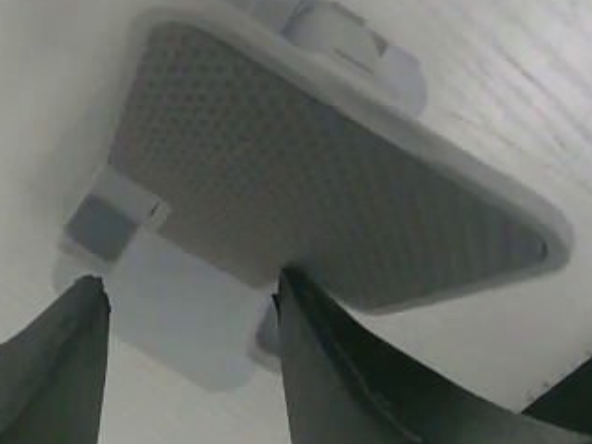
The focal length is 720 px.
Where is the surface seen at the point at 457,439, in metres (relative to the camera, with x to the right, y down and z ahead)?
(0.015, 0.020, 0.071)

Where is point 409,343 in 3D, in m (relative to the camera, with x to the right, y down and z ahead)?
(0.035, 0.038, 0.235)

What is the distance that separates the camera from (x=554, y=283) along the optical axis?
0.742 ft

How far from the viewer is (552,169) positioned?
8.41 inches

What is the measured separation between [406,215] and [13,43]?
0.14 m

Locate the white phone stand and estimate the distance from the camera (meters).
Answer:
[326, 176], 0.108 meters

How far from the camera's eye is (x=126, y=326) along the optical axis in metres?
0.23

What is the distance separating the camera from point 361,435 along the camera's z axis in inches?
3.15

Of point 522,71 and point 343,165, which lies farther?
point 522,71

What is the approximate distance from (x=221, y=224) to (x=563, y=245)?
0.13 meters

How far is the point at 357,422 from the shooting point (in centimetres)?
8.2

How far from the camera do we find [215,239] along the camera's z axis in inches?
5.58

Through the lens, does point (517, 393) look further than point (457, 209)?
Yes

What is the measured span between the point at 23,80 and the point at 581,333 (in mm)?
186

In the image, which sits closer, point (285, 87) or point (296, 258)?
point (285, 87)

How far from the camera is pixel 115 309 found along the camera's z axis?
0.23 meters

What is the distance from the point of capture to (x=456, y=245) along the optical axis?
0.11 m

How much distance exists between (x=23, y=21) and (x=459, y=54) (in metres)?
0.12
